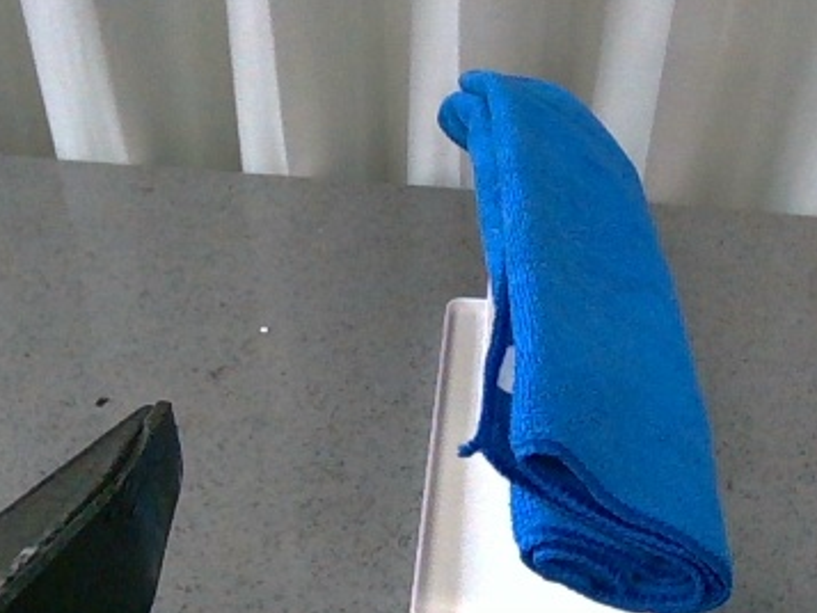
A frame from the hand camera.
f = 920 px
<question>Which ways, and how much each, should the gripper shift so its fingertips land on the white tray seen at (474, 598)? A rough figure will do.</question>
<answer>0 mm left, 272 mm down, 200 mm forward</answer>
